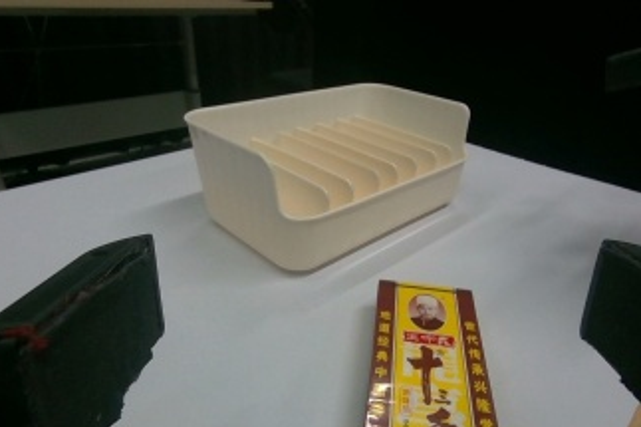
The tray less wide than 40 centimetres? Yes or no?
Yes
Check which of the box and the tray is farther from the camera.
The tray
Estimate how far the box at column 433, row 386 lies from the tray at column 239, row 179 in the physical scene.
18.6 centimetres
